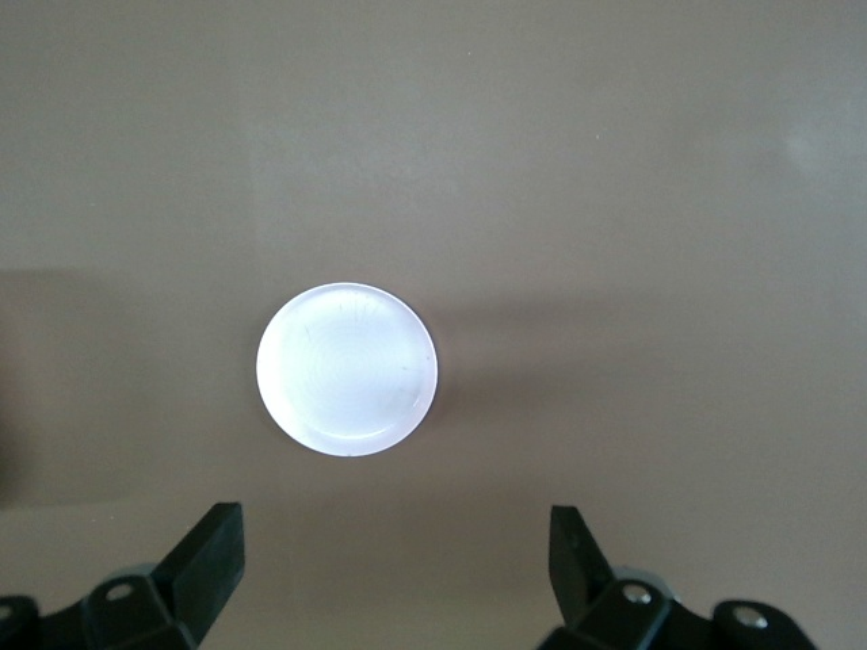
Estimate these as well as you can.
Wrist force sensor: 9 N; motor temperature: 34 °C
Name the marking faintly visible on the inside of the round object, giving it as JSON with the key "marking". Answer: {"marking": "concentric rings"}
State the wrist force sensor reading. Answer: 9 N
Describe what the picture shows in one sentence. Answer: A round white dish-like object sits on a plain beige-grey surface, with two black gripper fingers at the bottom of the view.
Is the point at (348, 369) left or right of the gripper, and by how much? Give it in inches. Tell me briefly. Answer: For the point at (348, 369): 3.1 inches to the left.
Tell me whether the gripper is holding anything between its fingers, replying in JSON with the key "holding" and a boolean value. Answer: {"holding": false}
